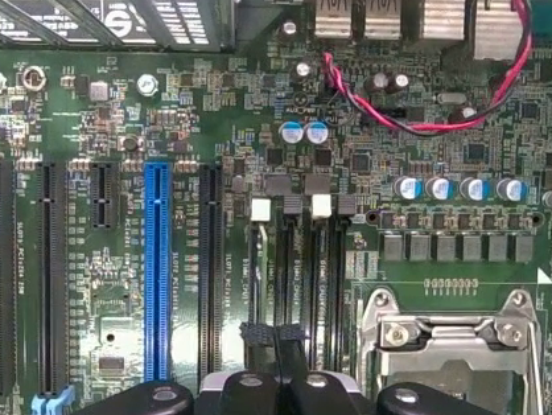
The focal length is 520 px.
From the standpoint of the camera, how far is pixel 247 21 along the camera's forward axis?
0.194m

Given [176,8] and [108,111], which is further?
[108,111]

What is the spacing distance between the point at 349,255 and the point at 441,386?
64mm

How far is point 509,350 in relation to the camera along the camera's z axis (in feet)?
0.691

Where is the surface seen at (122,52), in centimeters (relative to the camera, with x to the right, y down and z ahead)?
(-5.9, -6.0, 19.4)

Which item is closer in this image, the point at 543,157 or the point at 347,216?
the point at 347,216

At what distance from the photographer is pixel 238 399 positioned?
0.329 ft

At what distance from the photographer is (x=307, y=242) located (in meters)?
0.205

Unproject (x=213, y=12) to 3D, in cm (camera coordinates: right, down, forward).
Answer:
(-1.7, -5.4, 13.9)

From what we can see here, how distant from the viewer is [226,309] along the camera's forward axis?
20.7 cm

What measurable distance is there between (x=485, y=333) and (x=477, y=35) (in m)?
0.116

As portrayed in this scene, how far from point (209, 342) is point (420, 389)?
0.115 meters

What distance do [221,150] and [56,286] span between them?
0.083m

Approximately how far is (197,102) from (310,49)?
4.8cm

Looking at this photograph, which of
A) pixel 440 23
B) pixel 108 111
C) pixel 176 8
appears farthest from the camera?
pixel 108 111

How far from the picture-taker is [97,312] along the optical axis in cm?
20.4

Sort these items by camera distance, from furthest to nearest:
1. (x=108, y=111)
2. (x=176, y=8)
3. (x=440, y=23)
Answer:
(x=108, y=111) → (x=440, y=23) → (x=176, y=8)

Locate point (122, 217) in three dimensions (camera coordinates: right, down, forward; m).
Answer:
(-0.060, 0.004, 0.201)

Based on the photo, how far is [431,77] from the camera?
20.4 centimetres

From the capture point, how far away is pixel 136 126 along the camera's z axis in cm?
19.7

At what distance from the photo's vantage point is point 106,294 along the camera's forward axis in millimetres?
203

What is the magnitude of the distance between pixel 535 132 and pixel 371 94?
0.068 metres

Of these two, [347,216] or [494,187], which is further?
[494,187]
